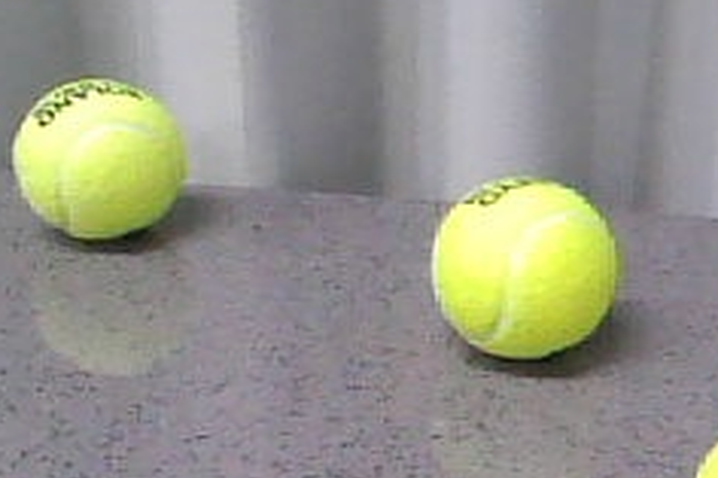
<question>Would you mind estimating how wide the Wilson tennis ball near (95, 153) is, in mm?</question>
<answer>68 mm</answer>
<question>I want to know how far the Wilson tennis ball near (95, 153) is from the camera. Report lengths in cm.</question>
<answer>60.2 cm</answer>
